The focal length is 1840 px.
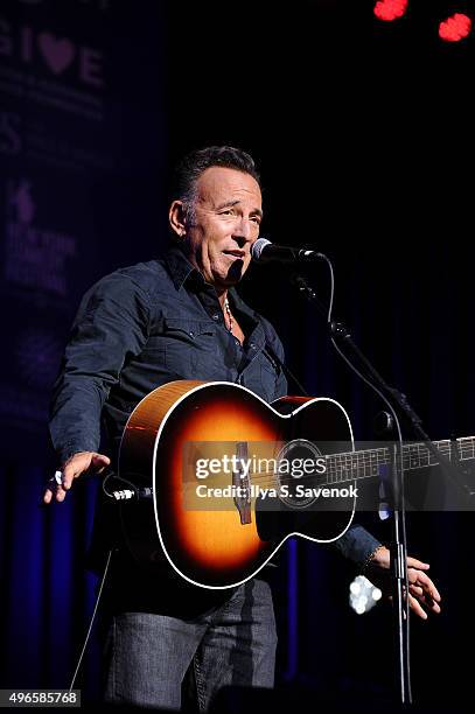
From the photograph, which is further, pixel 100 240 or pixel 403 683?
pixel 100 240

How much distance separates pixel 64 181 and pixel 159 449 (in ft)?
18.1

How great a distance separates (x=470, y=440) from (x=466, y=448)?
0.04 m

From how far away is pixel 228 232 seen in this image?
557cm

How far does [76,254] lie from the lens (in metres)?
9.72

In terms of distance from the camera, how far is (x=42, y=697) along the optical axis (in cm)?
445

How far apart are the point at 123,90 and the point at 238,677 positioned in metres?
6.17

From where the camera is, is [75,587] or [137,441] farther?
[75,587]

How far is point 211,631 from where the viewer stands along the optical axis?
4.82m

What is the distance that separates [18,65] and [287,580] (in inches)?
176

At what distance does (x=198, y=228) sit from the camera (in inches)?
221

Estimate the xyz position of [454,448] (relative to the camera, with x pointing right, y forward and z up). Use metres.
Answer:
(0.61, 5.17, -0.26)

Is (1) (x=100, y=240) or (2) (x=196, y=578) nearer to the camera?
(2) (x=196, y=578)

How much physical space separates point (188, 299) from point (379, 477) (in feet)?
2.53

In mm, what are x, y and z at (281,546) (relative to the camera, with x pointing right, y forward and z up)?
(121, 5035, -518)

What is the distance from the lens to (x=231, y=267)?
5.57 m

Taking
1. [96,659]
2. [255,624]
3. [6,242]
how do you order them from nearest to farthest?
[255,624] < [6,242] < [96,659]

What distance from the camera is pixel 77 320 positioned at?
16.1 ft

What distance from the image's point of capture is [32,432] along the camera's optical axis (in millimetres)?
9281

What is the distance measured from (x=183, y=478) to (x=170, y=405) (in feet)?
0.60

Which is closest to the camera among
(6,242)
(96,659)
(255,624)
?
(255,624)

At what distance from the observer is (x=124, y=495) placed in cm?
427

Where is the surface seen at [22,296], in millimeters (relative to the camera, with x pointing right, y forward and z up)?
(-1079, 9258, 302)
